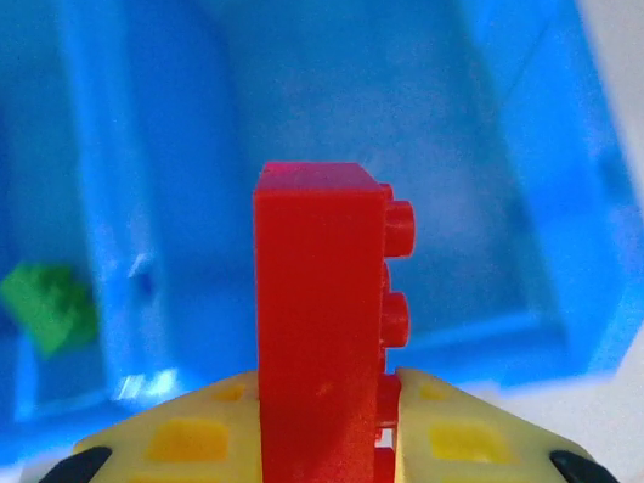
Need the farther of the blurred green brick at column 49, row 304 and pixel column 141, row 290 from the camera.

the blurred green brick at column 49, row 304

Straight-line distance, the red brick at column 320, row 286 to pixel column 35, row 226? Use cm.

approximately 27.5 cm

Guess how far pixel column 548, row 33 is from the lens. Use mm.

approximately 143 mm

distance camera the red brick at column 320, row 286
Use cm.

approximately 7.0 cm

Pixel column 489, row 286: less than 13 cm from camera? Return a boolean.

false

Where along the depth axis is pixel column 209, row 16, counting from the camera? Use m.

approximately 0.255 m

